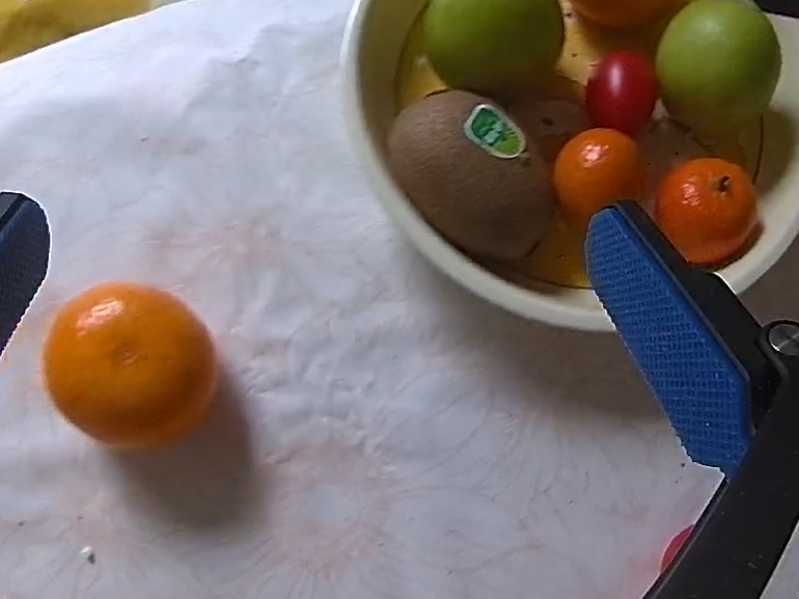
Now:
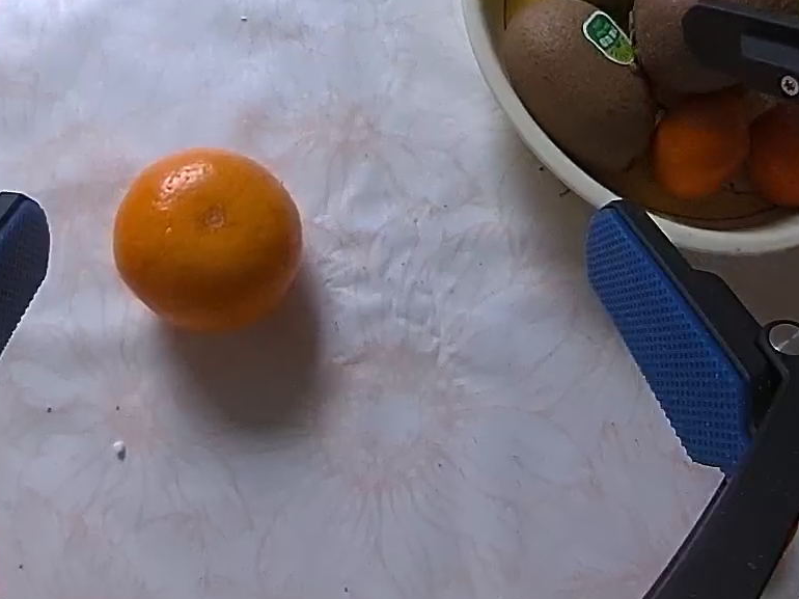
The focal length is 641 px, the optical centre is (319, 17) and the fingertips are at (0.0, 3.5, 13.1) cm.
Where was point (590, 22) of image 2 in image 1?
[473, 118]
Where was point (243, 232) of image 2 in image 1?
[153, 363]
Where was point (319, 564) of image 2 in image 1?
out of view
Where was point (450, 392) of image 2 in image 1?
[381, 478]
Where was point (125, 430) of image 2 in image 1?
[90, 536]
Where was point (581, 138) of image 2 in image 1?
[474, 234]
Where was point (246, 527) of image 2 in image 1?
out of view
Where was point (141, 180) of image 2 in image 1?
[59, 319]
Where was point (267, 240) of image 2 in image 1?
[179, 367]
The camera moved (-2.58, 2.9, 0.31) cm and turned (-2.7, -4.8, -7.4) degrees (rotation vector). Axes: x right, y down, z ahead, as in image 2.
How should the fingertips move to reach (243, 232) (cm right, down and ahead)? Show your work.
Match in image 1: (153, 363)
Lens distortion: too large to triangulate
Depth by eye ~ 17.2 cm
Right of the camera ~ -2.2 cm
Down from the camera ~ 6.0 cm
Offset = (right, down, depth) - fingertips = (-2.2, 6.0, 17.2) - (0.0, 3.5, 13.1) = (-2.2, 2.5, 4.1) cm
Between the fingers? no
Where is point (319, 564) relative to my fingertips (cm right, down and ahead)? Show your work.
Match in image 1: out of view, so can't triangulate
Depth by eye ~ 14.4 cm
Right of the camera ~ 0.0 cm
Down from the camera ~ 17.0 cm
Offset = (right, down, depth) - fingertips = (0.0, 17.0, 14.4) - (0.0, 3.5, 13.1) = (0.0, 13.5, 1.3) cm
Between the fingers? no
